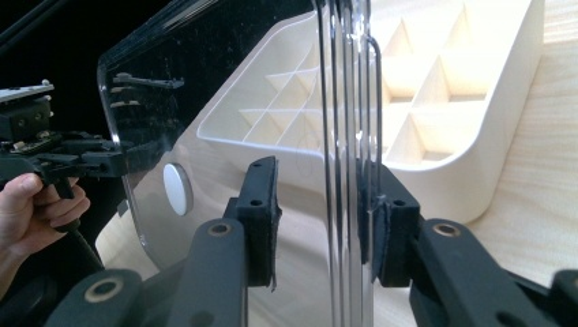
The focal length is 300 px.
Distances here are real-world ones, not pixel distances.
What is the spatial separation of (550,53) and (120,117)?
37.0 cm

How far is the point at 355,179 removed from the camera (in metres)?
0.08

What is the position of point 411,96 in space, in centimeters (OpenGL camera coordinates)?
(12.0, 6.6, -28.7)

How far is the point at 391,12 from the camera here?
294 mm

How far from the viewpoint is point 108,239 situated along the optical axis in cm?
49.9

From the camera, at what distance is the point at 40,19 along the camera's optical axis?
3.102 feet

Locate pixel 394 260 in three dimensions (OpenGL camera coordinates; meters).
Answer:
(0.028, -0.026, -0.078)

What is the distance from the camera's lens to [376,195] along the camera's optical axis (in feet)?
0.27

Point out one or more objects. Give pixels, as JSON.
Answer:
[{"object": "tray", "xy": [469, 123]}]

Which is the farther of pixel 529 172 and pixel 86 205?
pixel 86 205

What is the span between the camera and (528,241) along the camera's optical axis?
0.550 feet

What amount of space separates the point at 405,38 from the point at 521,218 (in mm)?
204

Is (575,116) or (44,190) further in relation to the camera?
(44,190)

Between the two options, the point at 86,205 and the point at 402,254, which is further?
the point at 86,205

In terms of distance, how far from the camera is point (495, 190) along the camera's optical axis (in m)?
0.20

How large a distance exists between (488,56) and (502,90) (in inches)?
3.11

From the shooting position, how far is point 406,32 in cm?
29.9

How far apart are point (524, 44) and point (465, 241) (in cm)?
18.7
